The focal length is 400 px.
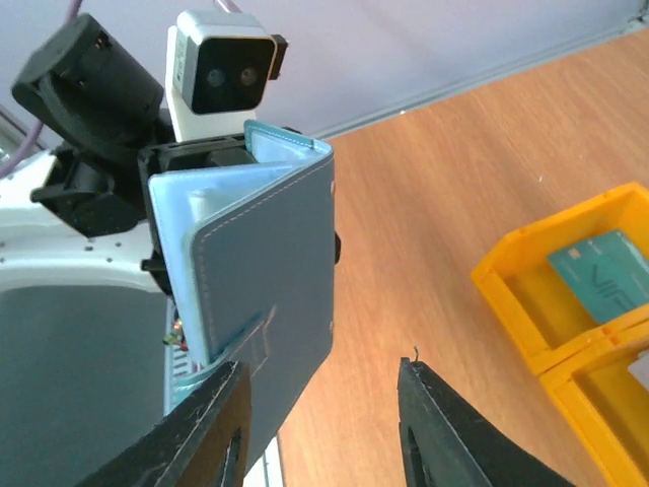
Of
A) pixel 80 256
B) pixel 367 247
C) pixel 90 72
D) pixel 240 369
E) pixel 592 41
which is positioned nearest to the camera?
pixel 240 369

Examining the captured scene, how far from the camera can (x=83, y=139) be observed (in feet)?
0.798

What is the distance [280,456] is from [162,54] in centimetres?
54.3

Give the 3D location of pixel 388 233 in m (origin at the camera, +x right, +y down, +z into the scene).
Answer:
(0.088, -0.009, 0.523)

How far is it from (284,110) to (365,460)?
0.533 meters

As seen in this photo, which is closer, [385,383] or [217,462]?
[217,462]

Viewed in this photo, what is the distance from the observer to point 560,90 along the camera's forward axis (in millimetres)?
574

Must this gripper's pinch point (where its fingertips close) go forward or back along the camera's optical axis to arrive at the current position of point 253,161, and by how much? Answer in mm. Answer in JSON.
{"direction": "forward", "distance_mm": 112}

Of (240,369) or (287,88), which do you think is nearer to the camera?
(240,369)

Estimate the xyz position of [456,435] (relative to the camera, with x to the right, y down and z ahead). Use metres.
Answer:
(0.022, 0.031, 0.063)

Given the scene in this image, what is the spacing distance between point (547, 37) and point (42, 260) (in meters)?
0.796

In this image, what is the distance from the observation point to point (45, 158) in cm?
32.5

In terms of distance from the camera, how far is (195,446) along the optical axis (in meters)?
0.064

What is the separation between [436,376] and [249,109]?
17.7cm

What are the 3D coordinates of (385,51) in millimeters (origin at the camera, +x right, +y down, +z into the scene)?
(101, -298, 624)

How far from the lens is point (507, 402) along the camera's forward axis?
386 millimetres

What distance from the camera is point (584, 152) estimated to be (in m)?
0.510

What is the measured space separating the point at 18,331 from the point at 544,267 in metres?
0.731

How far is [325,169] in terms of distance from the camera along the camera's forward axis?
0.509 feet

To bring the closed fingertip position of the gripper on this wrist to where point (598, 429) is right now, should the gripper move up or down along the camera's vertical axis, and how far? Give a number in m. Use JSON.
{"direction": "down", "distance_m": 0.121}

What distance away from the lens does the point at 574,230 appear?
1.344 feet

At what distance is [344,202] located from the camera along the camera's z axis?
0.570 meters

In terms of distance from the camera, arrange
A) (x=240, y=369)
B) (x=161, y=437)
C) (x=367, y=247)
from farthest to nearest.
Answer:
1. (x=367, y=247)
2. (x=240, y=369)
3. (x=161, y=437)

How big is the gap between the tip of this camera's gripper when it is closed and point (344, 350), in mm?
373

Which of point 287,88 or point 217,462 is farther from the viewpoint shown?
point 287,88

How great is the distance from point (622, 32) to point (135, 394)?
0.891 metres

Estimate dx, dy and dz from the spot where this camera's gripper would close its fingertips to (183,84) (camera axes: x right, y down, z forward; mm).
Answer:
(-68, -110, 98)
